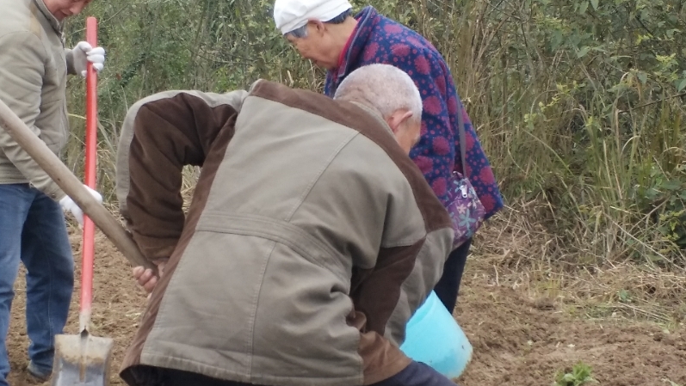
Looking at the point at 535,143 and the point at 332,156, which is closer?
the point at 332,156

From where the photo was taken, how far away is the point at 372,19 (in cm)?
329

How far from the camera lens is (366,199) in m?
2.08

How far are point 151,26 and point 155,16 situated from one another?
5.6 inches

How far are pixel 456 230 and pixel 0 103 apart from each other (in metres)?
1.48

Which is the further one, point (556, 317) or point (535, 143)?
point (535, 143)

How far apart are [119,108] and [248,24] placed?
3.38 m

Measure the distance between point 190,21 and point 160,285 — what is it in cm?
946

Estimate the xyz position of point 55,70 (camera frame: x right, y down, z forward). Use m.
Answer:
(-1.08, -0.46, 3.89)

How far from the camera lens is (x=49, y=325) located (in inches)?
171

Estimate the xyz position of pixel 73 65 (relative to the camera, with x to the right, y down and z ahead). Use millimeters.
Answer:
(-1116, -527, 4307)

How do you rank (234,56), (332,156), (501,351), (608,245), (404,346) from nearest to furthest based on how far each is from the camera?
(332,156), (404,346), (501,351), (608,245), (234,56)

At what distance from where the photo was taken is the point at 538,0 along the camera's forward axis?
651 centimetres

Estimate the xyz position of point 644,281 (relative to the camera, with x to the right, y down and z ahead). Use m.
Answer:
(1.63, 0.48, 5.54)

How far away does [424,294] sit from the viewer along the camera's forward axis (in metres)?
2.32

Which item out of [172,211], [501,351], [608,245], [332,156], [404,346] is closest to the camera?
[332,156]

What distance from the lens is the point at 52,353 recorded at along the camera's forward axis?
445 cm

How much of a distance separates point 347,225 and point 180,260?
36cm

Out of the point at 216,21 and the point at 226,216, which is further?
the point at 216,21

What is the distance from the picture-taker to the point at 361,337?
83.1 inches

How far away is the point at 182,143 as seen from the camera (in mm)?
2348

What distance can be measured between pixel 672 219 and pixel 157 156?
4305mm

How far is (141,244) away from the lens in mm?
2524
